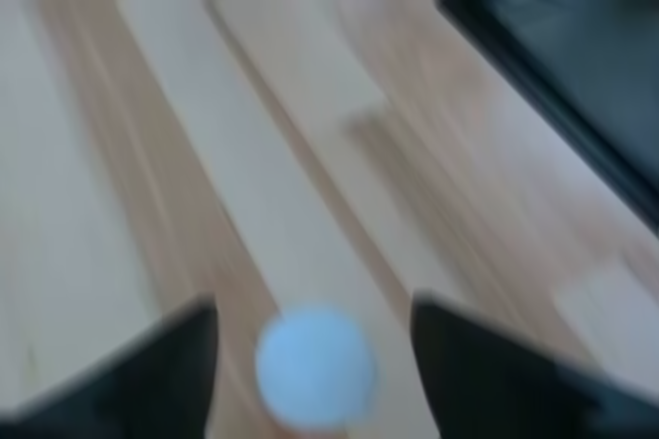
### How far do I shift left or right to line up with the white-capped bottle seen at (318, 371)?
Right 0.001 m.

